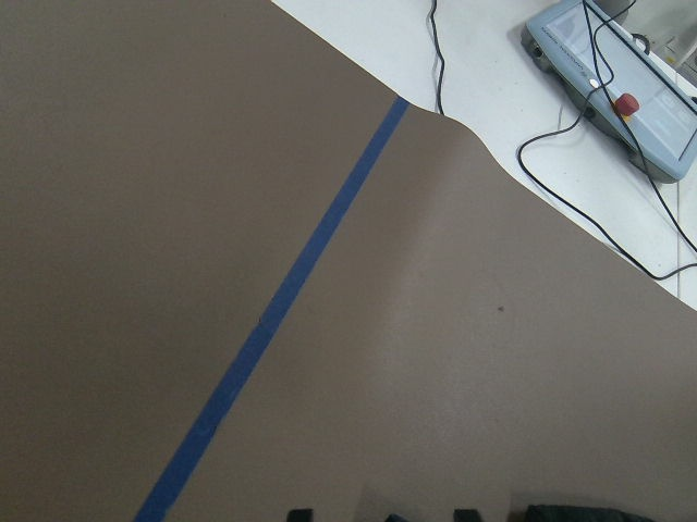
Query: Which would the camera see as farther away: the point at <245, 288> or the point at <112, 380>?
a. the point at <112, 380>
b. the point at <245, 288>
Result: b. the point at <245, 288>
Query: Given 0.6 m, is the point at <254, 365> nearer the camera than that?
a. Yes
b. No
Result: a. Yes
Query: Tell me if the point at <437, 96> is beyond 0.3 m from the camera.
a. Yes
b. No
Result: a. Yes
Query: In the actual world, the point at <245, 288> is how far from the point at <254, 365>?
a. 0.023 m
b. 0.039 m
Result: b. 0.039 m
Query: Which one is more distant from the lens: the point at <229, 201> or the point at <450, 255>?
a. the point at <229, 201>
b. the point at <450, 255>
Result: b. the point at <450, 255>
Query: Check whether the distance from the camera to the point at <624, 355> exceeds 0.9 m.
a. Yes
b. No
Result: b. No
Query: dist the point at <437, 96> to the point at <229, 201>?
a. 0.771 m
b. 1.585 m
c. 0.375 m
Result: c. 0.375 m
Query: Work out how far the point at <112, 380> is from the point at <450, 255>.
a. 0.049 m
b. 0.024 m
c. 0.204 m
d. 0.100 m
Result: c. 0.204 m
